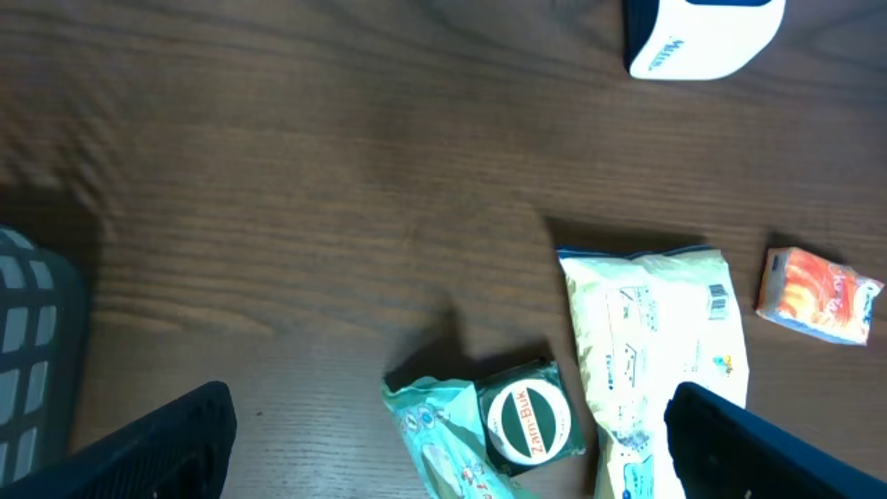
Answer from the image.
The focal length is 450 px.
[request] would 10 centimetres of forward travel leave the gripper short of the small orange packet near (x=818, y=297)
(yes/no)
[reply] Yes.
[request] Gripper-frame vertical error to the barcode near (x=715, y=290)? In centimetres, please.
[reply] Move 8.1 centimetres down.
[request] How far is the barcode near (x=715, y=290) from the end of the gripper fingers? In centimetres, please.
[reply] 26.6 centimetres in a straight line.
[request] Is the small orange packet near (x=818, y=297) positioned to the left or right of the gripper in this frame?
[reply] The answer is right.
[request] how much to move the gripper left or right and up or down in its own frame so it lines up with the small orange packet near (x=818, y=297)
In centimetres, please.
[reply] You'd move 26.1 centimetres right and 9.5 centimetres down.
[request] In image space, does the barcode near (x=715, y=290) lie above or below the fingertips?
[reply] In the shot, the barcode near (x=715, y=290) is above the fingertips.
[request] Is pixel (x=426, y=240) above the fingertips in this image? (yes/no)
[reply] Yes.
